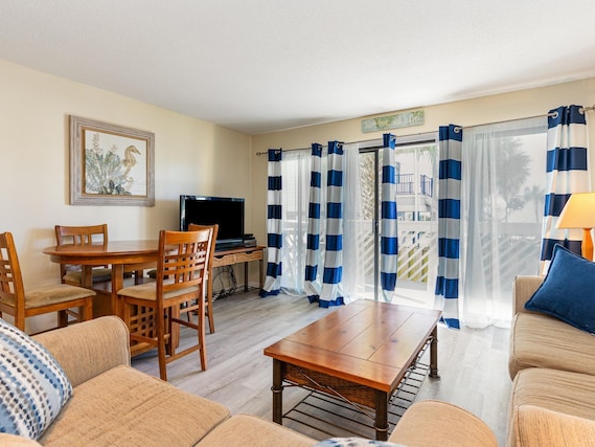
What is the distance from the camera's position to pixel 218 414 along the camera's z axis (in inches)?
43.1

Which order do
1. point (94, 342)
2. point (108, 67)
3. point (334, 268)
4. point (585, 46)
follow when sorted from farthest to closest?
point (334, 268) → point (108, 67) → point (585, 46) → point (94, 342)

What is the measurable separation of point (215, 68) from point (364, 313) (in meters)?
2.22

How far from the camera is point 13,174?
2.62m

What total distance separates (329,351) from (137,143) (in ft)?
9.74

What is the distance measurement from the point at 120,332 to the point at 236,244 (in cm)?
261

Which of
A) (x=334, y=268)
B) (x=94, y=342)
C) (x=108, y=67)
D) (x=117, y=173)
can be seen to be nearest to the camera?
(x=94, y=342)

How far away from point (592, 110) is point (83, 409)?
3.84 m

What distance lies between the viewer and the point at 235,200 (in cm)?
409

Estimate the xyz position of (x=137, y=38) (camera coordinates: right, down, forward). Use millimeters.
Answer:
(-1073, -1246, 2185)

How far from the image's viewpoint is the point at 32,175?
107 inches

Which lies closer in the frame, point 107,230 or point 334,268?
point 107,230

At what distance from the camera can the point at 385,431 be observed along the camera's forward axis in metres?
1.30

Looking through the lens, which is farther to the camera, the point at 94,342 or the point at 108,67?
the point at 108,67

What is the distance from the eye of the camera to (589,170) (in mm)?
2607

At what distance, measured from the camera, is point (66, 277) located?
272cm

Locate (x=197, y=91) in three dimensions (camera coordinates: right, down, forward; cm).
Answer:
(-96, -127, 311)

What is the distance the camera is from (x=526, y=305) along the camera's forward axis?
78.4 inches

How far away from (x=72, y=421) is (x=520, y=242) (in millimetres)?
3385

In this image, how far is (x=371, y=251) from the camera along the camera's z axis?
3890mm

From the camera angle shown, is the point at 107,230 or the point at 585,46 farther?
the point at 107,230

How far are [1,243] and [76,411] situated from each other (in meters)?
1.42

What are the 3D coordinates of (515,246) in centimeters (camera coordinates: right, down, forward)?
(203, 21, 293)
